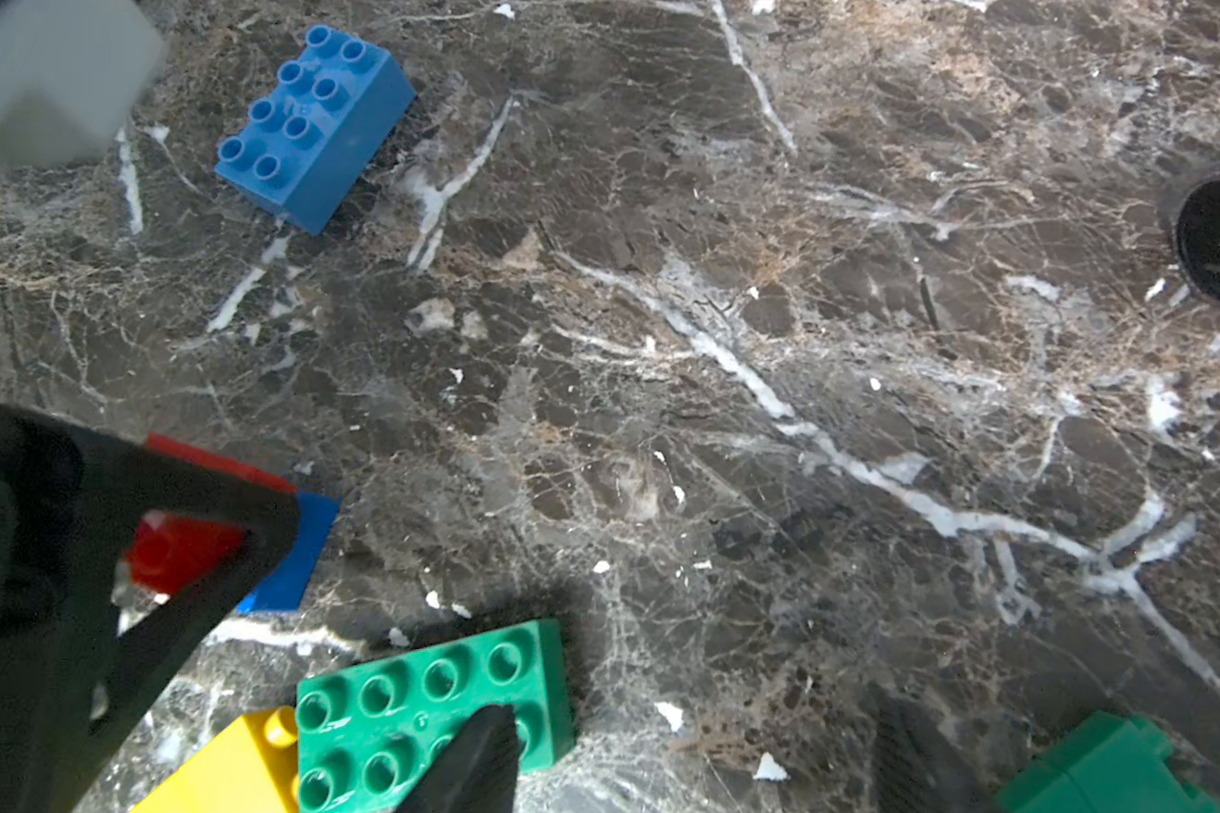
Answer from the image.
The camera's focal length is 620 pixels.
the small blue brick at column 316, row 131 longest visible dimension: 0.064 m
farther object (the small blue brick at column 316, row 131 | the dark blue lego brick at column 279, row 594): the small blue brick
